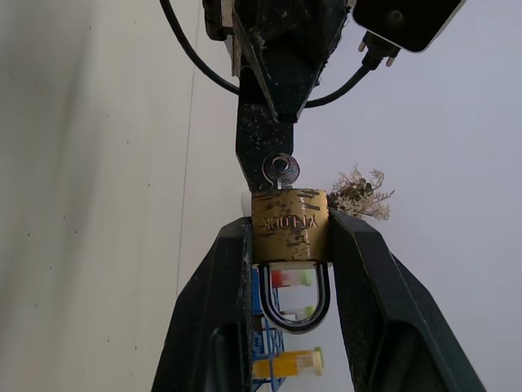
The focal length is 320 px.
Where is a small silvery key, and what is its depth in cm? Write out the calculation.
Position in the image: (280, 171)
Edges: (262, 172), (299, 168)
Size in pixels = √((299 - 262)² + (172 - 168)²) = 37 px
Physical size ≈ 1.3 cm
Distance from the camera = focal length × physical size / size in pixels = 320 × 1.3 / 37 = 11.2 cm
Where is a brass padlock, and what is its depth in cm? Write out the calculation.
Position in the image: (289, 220)
Edges: (289, 188), (290, 261)
Size in pixels = √((290 - 289)² + (261 - 188)²) = 73 px
Physical size ≈ 2.2 cm
Distance from the camera = focal length × physical size / size in pixels = 320 × 2.2 / 73 = 9.6 cm
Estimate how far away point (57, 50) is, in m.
0.220
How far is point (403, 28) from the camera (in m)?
0.139
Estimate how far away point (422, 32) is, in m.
0.135
